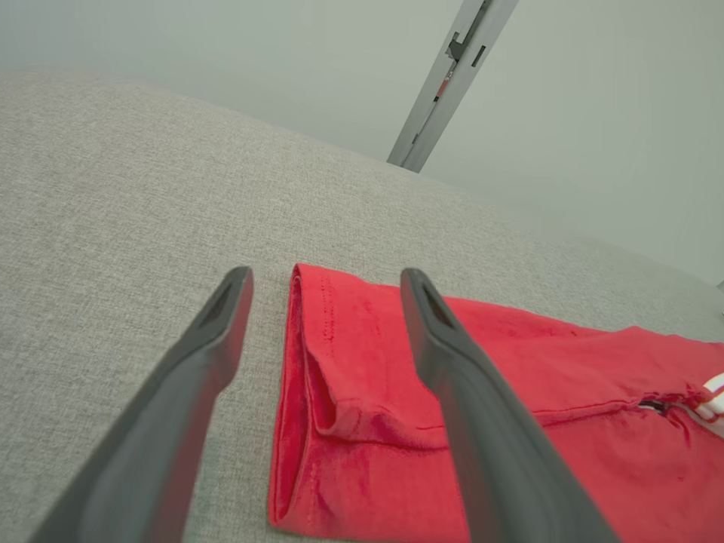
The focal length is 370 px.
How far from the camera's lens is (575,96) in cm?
70.3

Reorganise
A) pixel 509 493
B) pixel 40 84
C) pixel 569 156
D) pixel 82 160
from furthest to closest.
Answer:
pixel 569 156, pixel 40 84, pixel 82 160, pixel 509 493

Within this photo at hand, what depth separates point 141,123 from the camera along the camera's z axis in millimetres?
288

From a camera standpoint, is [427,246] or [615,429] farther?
[427,246]

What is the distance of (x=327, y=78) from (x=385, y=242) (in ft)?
1.553

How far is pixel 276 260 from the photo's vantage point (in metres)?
0.230

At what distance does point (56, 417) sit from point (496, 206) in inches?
18.23

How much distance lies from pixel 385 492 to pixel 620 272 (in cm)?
42.2

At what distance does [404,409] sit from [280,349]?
6.8 centimetres

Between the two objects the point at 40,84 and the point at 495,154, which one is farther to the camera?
the point at 495,154

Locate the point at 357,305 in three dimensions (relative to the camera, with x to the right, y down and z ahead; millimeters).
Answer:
(-2, 18, 205)

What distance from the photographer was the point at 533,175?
31.61 inches

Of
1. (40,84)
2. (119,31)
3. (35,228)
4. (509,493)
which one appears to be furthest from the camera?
(119,31)

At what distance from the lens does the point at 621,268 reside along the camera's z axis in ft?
1.524

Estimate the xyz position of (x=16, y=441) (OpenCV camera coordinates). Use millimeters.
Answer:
(-127, 64, 118)

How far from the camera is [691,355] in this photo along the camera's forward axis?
0.292 m

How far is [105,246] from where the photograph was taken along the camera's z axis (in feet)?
0.609

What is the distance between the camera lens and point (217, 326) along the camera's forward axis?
7.9 centimetres

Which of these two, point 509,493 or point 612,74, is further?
point 612,74

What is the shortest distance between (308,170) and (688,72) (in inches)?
30.78

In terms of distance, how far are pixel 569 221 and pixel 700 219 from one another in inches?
12.97

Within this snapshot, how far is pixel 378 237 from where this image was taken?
11.55 inches

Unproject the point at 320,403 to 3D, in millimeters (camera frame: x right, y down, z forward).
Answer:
(-17, 55, 153)
